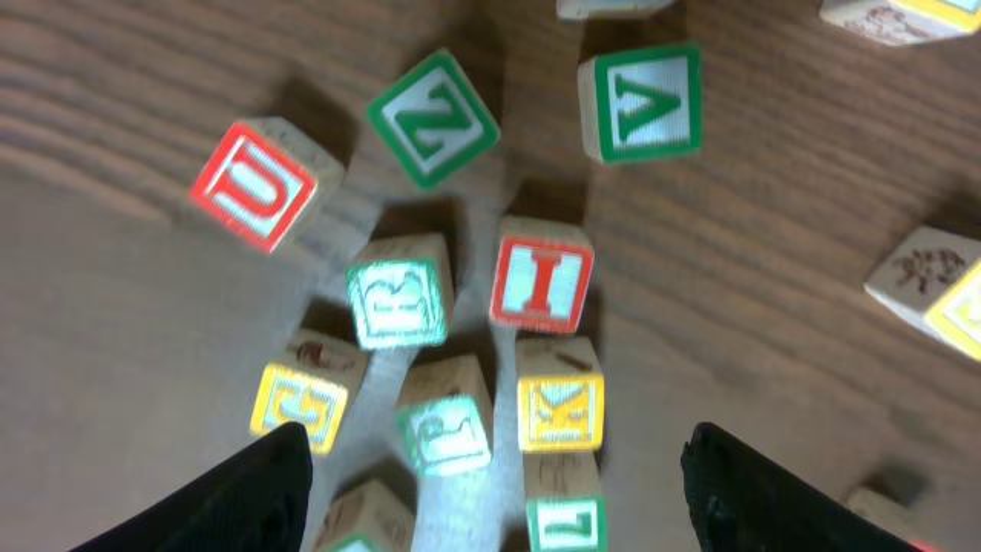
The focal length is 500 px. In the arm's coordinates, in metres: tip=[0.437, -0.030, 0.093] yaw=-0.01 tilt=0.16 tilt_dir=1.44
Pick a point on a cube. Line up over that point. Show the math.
Cube: at (445, 416)
Going straight down, the gripper lands at: (487, 316)
Offset right in the picture ≈ -0.015 m
Offset up in the picture ≈ -0.038 m
Picture right, in the arm's axes = (cos(yaw), sin(yaw)) = (cos(-0.01), sin(-0.01)) = (1.000, -0.010)
Picture up, in the arm's axes = (-sin(yaw), cos(yaw)) = (0.010, 1.000)
Move = offset right × picture right + offset up × picture up = -0.015 × (1.000, -0.010) + (-0.038) × (0.010, 1.000) = (-0.015, -0.038) m
New position = tip + move = (0.437, -0.030) + (-0.015, -0.038) = (0.422, -0.068) m
Length of the move = √((-0.015)² + (-0.038)²) = 0.041 m
Lined up already (within 0.02 m)? 0.041 ≥ 0.02, so no
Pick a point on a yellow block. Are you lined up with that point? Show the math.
Yellow block: at (298, 397)
Going straight down, the gripper lands at: (487, 316)
Offset right in the picture ≈ -0.066 m
Offset up in the picture ≈ -0.032 m
Picture right, in the arm's axes = (cos(yaw), sin(yaw)) = (cos(-0.01), sin(-0.01)) = (1.000, -0.010)
Picture up, in the arm's axes = (-sin(yaw), cos(yaw)) = (0.010, 1.000)
Move = offset right × picture right + offset up × picture up = -0.066 × (1.000, -0.010) + (-0.032) × (0.010, 1.000) = (-0.066, -0.031) m
New position = tip + move = (0.437, -0.030) + (-0.066, -0.031) = (0.371, -0.061) m
Length of the move = √((-0.066)² + (-0.031)²) = 0.073 m
Lined up (within 0.02 m)? 0.073 ≥ 0.02, so no
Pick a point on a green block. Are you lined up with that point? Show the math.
Green block: at (567, 522)
Going straight down, the gripper lands at: (487, 316)
Offset right in the picture ≈ 0.032 m
Offset up in the picture ≈ -0.085 m
Picture right, in the arm's axes = (cos(yaw), sin(yaw)) = (cos(-0.01), sin(-0.01)) = (1.000, -0.010)
Picture up, in the arm's axes = (-sin(yaw), cos(yaw)) = (0.010, 1.000)
Move = offset right × picture right + offset up × picture up = 0.032 × (1.000, -0.010) + (-0.085) × (0.010, 1.000) = (0.031, -0.085) m
New position = tip + move = (0.437, -0.030) + (0.031, -0.085) = (0.468, -0.115) m
Length of the move = √(0.031² + (-0.085)²) = 0.090 m
Lined up (within 0.02 m)? 0.090 ≥ 0.02, so no
